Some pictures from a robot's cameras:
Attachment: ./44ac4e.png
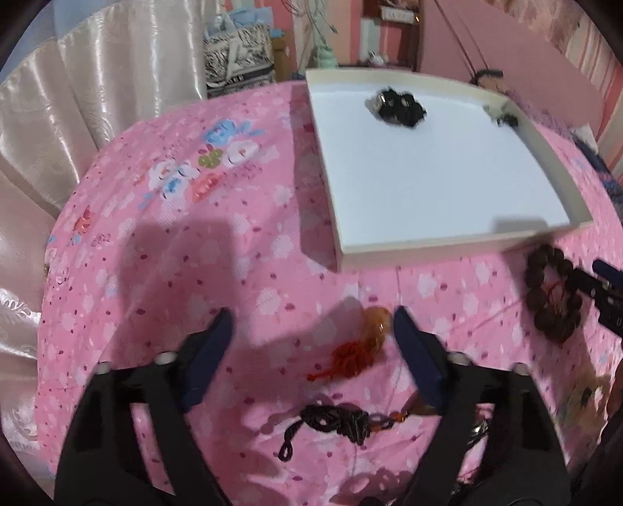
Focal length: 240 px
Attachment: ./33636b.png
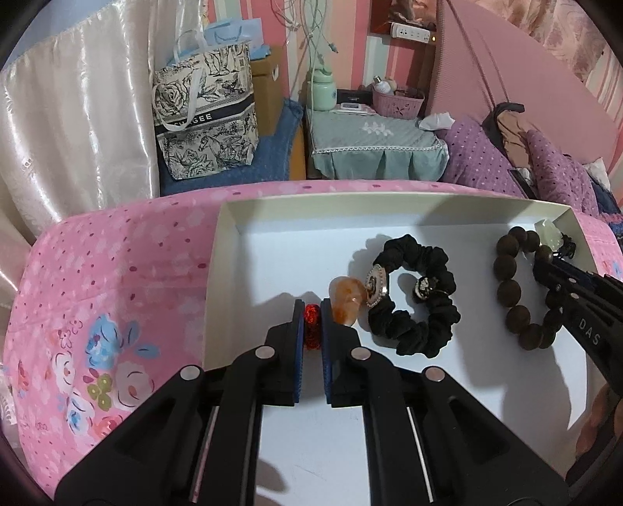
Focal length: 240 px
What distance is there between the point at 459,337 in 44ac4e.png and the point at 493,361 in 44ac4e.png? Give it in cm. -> 3.7cm
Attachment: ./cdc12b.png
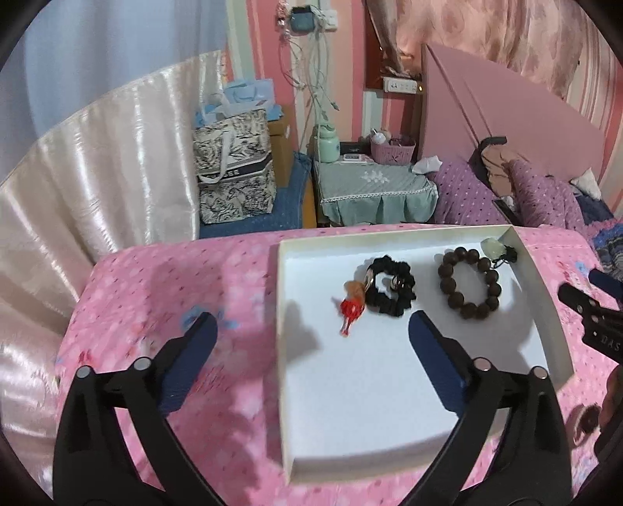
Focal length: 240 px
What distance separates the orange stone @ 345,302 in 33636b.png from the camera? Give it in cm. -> 12.7cm
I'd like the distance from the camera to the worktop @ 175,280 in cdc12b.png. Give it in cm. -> 26.6cm
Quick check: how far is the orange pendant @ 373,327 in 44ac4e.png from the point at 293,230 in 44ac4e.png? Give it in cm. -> 8.4cm
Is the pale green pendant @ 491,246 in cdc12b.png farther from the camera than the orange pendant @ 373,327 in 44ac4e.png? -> yep
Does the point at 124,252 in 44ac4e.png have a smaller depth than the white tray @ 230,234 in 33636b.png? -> nope
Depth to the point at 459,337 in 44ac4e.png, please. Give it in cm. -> 13.0cm
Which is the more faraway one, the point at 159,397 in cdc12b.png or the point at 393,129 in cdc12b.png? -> the point at 393,129 in cdc12b.png
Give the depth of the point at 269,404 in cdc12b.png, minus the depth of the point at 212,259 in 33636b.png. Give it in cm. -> 7.3cm
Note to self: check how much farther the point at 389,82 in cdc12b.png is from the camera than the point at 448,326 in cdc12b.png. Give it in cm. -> 55.1cm
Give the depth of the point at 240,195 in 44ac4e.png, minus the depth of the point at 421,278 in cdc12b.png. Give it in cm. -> -7.9cm
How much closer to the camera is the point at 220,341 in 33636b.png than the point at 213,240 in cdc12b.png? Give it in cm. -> 20.6cm
